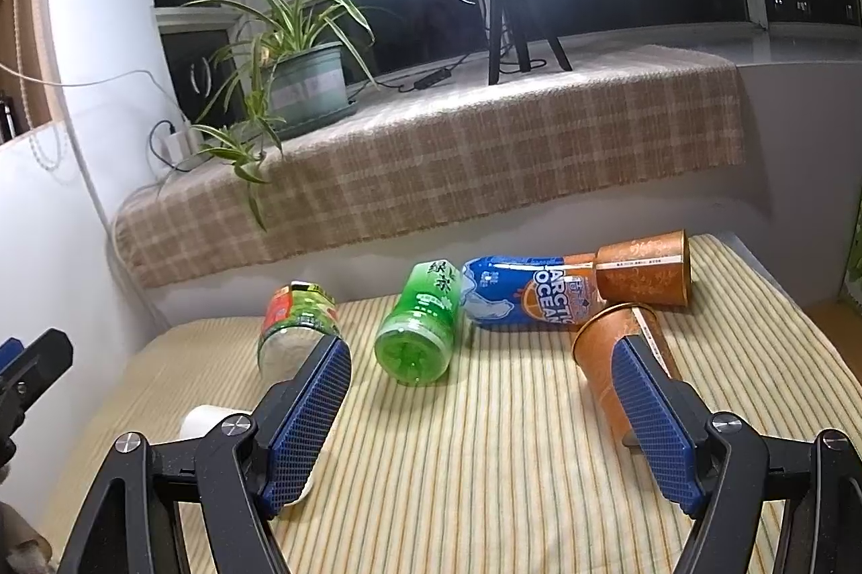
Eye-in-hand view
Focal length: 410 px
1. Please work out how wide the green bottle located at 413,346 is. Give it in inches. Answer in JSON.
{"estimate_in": 2.2}
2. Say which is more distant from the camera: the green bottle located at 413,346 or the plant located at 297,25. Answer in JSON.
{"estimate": "plant"}
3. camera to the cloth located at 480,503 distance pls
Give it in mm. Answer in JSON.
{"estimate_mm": 220}
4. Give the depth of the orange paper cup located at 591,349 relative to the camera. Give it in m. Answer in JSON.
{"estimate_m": 0.258}
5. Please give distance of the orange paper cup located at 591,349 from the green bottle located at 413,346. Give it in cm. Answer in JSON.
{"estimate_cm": 13.6}
